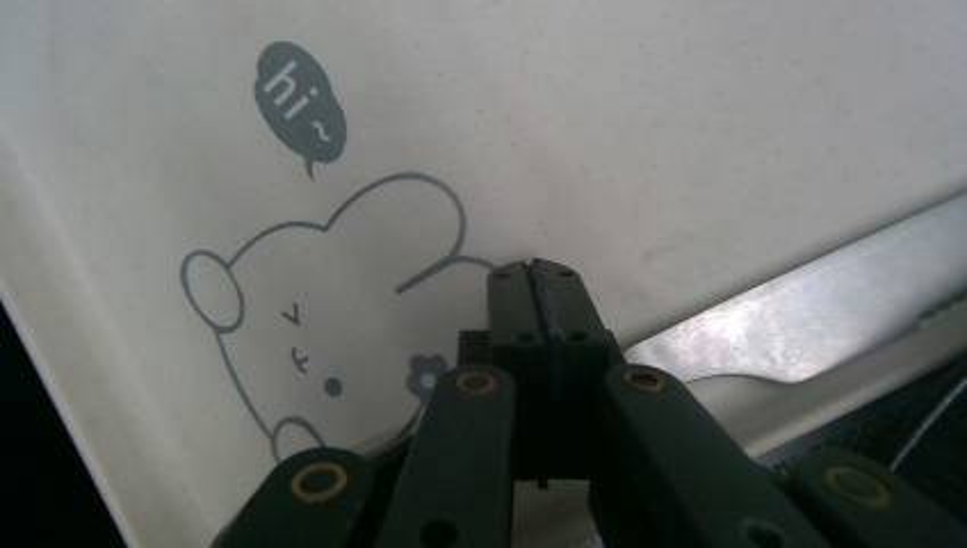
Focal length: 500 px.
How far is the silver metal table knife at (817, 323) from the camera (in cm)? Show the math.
Real span ≈ 2.1 cm
Endpoints: (794, 271), (835, 363)
Span in pixels = sqrt((835 - 794)^2 + (363 - 271)^2) = 101 px
Depth = focal length * real span / span in pixels = 500 * 2.1 / 101 = 10.4 cm
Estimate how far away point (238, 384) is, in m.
0.12
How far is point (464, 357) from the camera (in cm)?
8.4
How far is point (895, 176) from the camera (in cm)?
10.2
